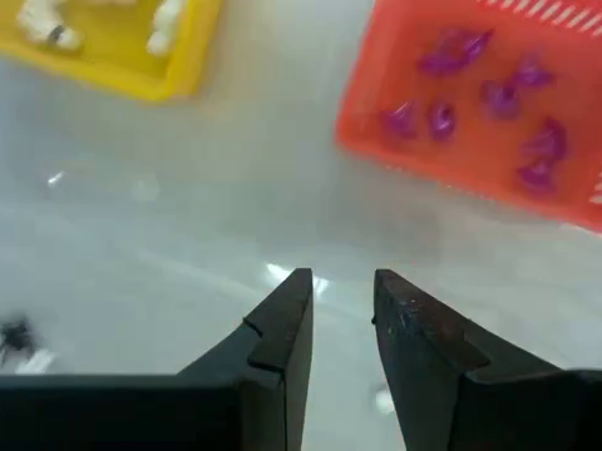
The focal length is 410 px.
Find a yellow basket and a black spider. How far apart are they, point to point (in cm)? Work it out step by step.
Yellow basket: at (117, 48), depth ≈ 23.3 cm
Black spider: at (13, 330), depth ≈ 25.2 cm
Difference in the image plane ≈ 18.4 cm
Depth difference = 25.2 − 23.3 = 1.9 cm
Distance = √(difference in the image plane² + depth difference²) = √(18.4² + 1.9²) = 18.5 cm
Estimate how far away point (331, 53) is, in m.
0.23
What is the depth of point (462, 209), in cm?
22.9
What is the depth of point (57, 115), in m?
0.24
